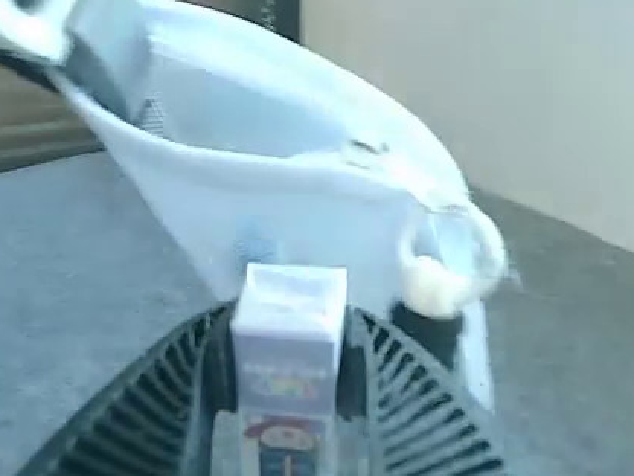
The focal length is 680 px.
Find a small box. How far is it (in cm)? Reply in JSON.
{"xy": [287, 324], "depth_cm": 11.7}
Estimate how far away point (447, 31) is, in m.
0.632
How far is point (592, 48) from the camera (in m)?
0.526
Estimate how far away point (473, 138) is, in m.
0.640
